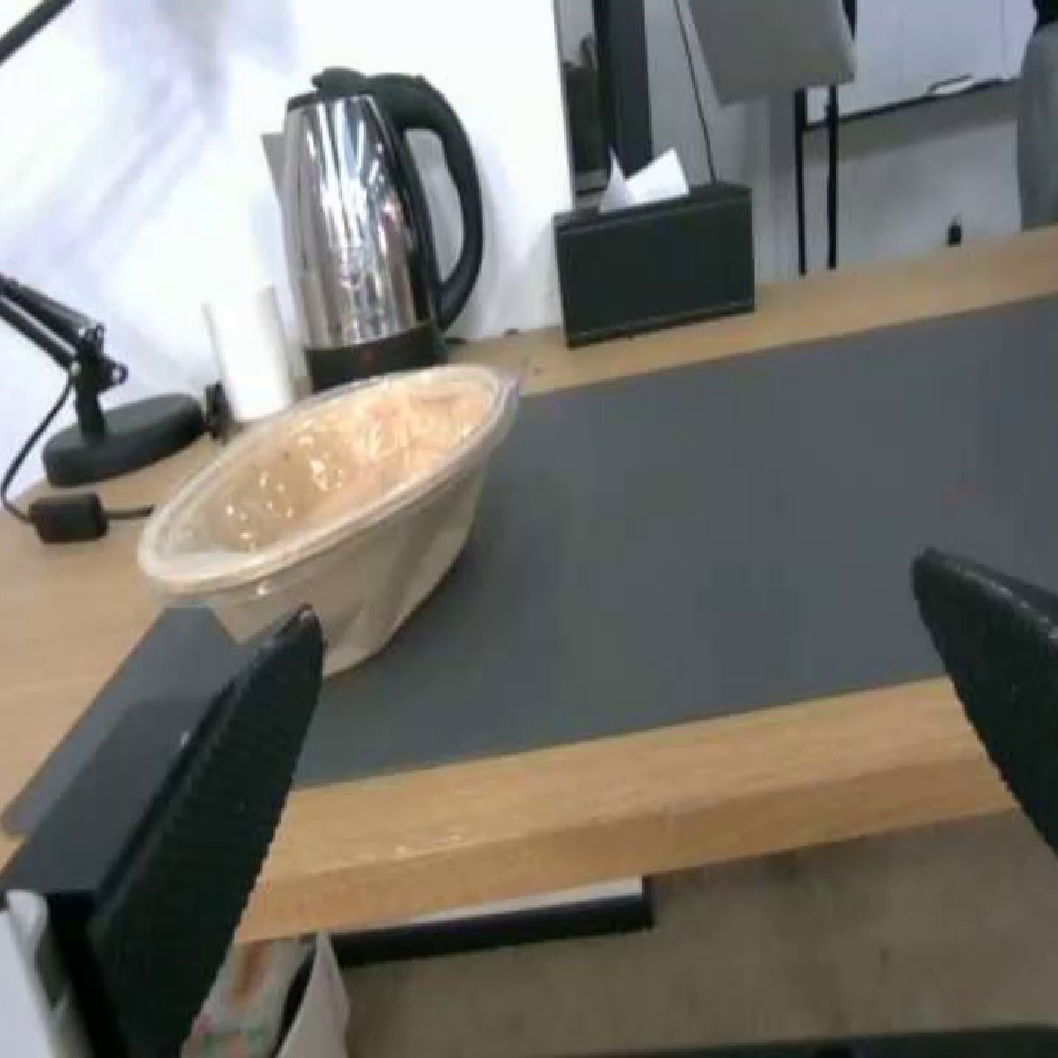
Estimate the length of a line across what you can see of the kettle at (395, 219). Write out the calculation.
Real size ~ 20.1 cm
Edges: (284, 234), (481, 208)
Size in pixels = sqrt((481 - 284)**2 + (234 - 208)**2) = 199 px
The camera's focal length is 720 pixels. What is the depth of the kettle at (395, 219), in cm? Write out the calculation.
Depth = focal length * real size / size in pixels = 720 * 20.1 / 199 = 72.7 cm
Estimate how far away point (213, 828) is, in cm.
8.4
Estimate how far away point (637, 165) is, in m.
0.923
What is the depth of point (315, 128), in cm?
67.0
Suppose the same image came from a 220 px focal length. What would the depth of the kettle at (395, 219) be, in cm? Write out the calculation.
Depth = focal length * real size / size in pixels = 220 * 20.1 / 199 = 22.2 cm
